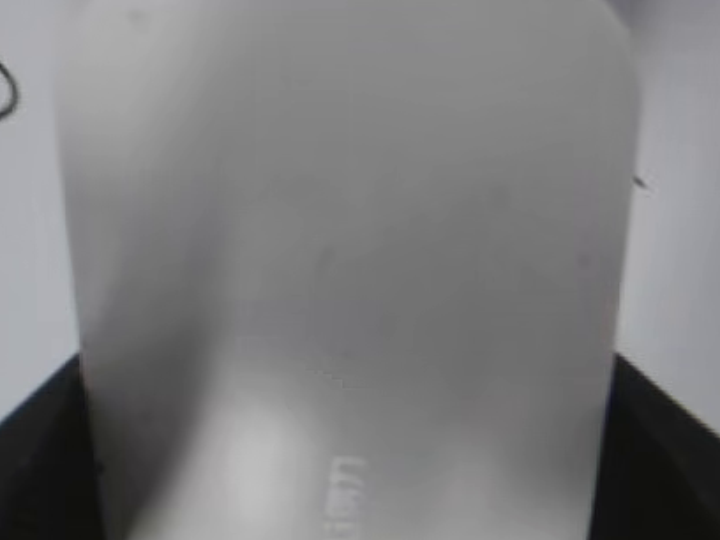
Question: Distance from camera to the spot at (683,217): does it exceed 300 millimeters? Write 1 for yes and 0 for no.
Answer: 0

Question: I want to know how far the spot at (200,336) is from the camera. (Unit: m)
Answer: 0.101 meters, roughly.

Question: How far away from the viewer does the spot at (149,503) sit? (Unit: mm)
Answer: I'd estimate 111 millimeters.

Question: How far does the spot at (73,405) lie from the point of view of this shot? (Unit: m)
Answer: Roughly 0.100 meters.

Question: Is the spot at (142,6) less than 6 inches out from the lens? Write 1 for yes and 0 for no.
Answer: 1

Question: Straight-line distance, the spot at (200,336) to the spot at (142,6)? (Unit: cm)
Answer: Around 3.7 centimeters.

